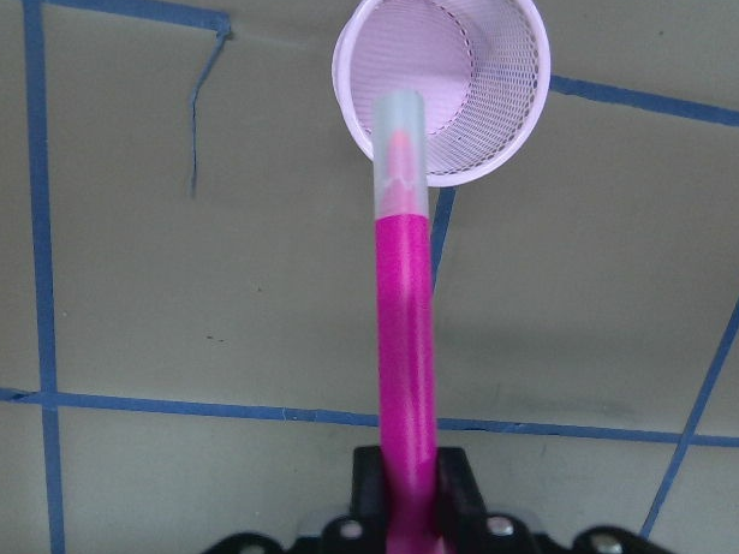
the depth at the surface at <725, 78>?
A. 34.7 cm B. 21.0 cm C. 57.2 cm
A. 34.7 cm
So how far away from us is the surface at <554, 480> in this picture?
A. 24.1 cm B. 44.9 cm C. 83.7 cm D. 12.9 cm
B. 44.9 cm
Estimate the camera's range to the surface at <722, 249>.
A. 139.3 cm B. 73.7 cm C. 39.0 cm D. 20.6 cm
C. 39.0 cm
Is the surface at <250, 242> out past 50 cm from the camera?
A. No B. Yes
A. No
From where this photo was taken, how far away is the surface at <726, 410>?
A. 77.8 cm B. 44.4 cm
B. 44.4 cm
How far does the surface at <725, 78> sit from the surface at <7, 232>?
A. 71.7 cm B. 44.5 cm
B. 44.5 cm
